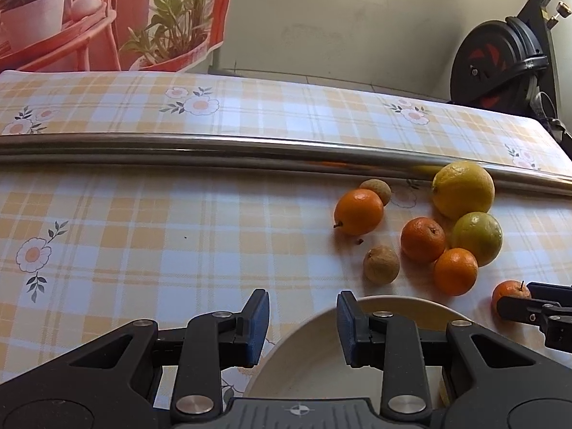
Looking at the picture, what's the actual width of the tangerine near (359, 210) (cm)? ~3.9 cm.
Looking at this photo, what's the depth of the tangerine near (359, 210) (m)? ~0.273 m.
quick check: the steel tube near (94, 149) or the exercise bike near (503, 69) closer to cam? The steel tube.
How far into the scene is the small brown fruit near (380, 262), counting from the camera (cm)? ~25.1 cm.
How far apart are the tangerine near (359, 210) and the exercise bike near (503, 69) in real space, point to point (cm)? ~112.2 cm.
